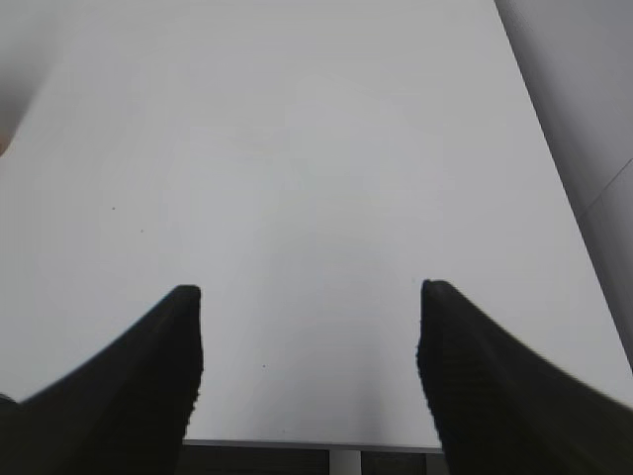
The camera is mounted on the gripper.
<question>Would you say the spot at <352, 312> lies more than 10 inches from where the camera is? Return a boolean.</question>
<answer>true</answer>
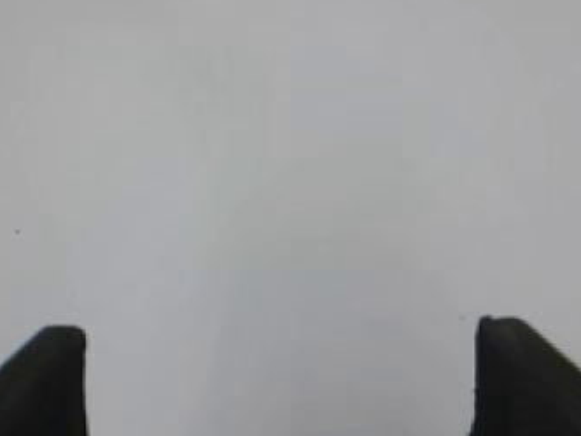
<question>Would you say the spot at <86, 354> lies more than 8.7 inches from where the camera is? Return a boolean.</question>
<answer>true</answer>
